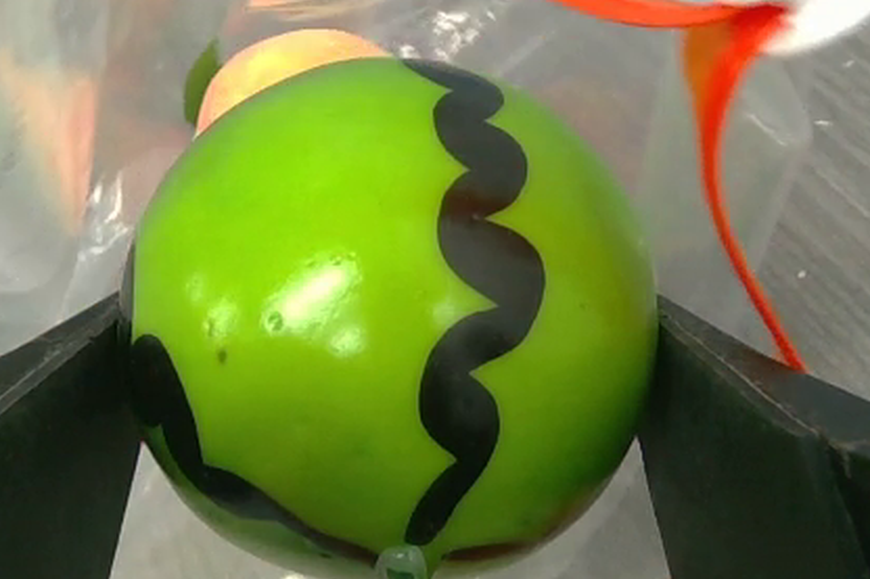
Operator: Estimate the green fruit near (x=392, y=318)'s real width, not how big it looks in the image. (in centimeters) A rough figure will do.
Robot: around 7 cm
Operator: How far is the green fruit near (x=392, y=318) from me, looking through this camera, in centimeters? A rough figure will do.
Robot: around 9 cm
